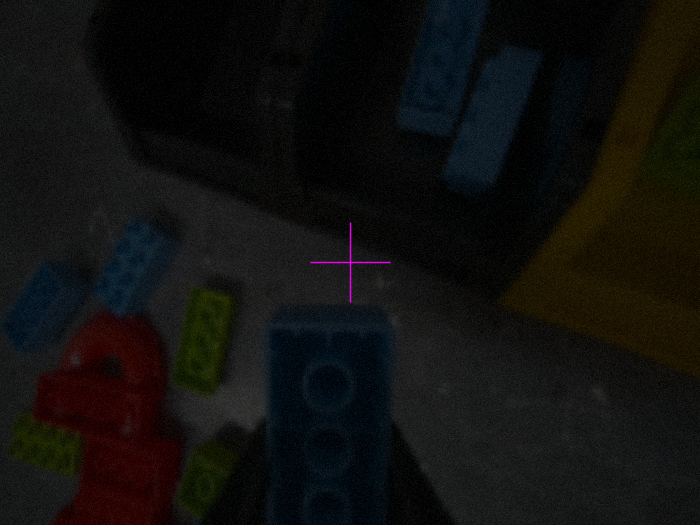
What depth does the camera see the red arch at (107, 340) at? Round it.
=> 0.20 meters
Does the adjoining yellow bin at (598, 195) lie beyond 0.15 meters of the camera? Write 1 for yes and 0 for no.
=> 0
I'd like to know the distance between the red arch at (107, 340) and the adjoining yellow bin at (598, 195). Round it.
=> 0.29 meters
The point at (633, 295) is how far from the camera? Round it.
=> 0.13 meters
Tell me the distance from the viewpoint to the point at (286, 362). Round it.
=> 0.08 meters
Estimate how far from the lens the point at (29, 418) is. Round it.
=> 0.21 meters
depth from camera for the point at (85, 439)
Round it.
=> 0.19 meters
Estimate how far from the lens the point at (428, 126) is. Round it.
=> 0.17 meters
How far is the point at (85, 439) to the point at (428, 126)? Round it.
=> 0.30 meters
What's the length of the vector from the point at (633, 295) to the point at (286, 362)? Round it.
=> 0.14 meters
